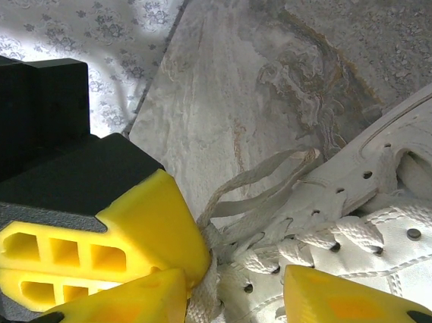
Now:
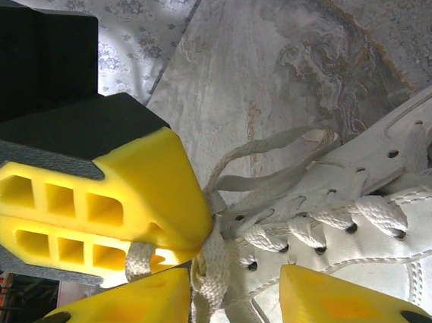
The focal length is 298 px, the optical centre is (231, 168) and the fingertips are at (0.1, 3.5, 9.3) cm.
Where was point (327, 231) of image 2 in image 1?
[313, 251]
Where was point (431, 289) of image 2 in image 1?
[410, 296]
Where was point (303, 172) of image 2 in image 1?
[289, 193]
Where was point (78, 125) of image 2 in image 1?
[78, 175]
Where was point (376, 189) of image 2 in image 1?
[355, 209]
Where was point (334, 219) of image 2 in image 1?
[319, 240]
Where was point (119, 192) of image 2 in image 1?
[122, 242]
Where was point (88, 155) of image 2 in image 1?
[90, 209]
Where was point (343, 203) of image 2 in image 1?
[326, 225]
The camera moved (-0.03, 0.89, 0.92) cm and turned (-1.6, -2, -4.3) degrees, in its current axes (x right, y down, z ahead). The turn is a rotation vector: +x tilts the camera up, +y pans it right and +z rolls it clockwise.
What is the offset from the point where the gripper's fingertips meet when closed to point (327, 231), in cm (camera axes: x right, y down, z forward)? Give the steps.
Same point in image 1: (313, 251)
Lens distortion: small
With the camera's turn undone = (313, 251) rotated by (1.6, 2, 4.3) degrees = (317, 249)
Shift in y = 249 − 231 = 18 px
Pixels from centre = 249 − 168 = 81 px
Depth = (focal length × move down − pixels from centre × move ahead) / shift = (298 × 0.89 − 81 × 0.92) / 18 = (265.22 − 74.52) / 18 = 190.7 / 18 = 10.6 cm
Right of the camera = (x − centre x) × depth / focal length = (327 − 231) × 10.6 / 298 = 3.4 cm
Down from the camera = (y − centre y) × depth / focal length = (231 − 168) × 10.6 / 298 = 2.2 cm
Offset = (right, down, depth) − fingertips = (3.4, 2.2, 10.6) − (0.1, 3.5, 9.3) = (3.3, -1.3, 1.3) cm
Between the fingers? no
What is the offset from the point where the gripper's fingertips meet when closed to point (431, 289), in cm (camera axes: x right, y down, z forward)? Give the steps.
Same point in image 1: (410, 296)
Lens distortion: small
With the camera's turn undone = (410, 296) rotated by (1.6, 2, 4.3) degrees = (412, 302)
Shift in x = 412 − 431 = -19 px
Pixels from centre = 412 − 231 = 181 px
Depth = (focal length × move right − pixels from centre × move ahead) / shift = (298 × (-0.03) − 181 × 0.92) / (-19) = (-8.94 − 166.52) / (-19) = -175.46 / (-19) = 9.2 cm
Right of the camera = (x − centre x) × depth / focal length = (431 − 231) × 9.2 / 298 = 6.2 cm
Down from the camera = (y − centre y) × depth / focal length = (289 − 168) × 9.2 / 298 = 3.7 cm
Offset = (right, down, depth) − fingertips = (6.2, 3.7, 9.2) − (0.1, 3.5, 9.3) = (6.1, 0.2, -0.1) cm
Between the fingers? no
